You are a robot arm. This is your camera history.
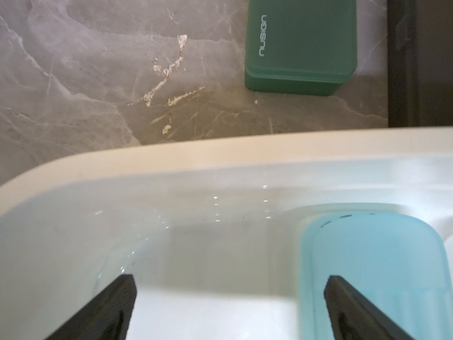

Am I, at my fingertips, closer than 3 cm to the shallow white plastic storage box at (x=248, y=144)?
No.
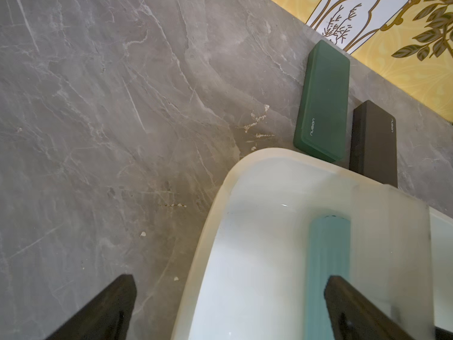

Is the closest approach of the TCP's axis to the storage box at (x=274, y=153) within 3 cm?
No.
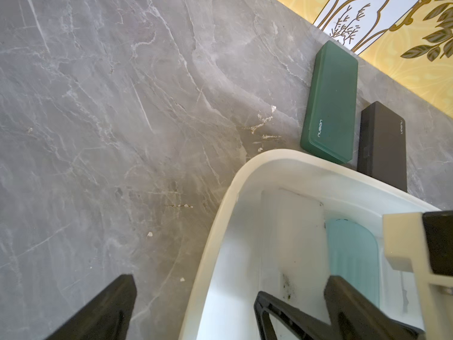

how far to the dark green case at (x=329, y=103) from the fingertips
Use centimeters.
29.1 cm.
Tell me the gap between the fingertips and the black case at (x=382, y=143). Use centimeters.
33.4 cm.
